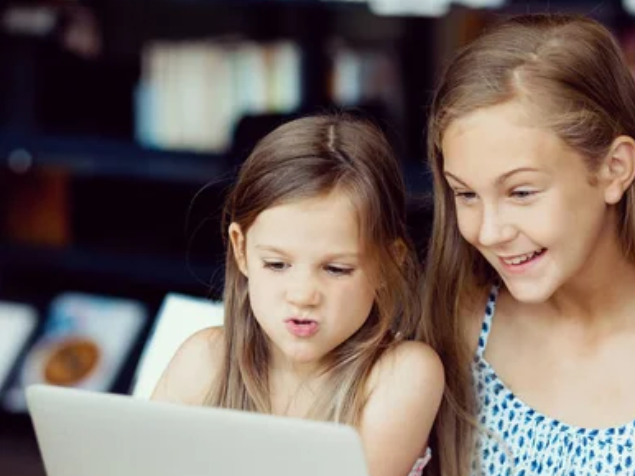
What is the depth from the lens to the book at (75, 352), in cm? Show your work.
Edges: (84, 294), (21, 412)
Actual size across the line of sight ≈ 25.5 cm
Size in pixels = sqrt((84 - 21)^2 + (412 - 294)^2) = 134 px
Focal length ≈ 2470 px
Depth = focal length * actual size / size in pixels = 2470 * 25.5 / 134 = 470.0 cm
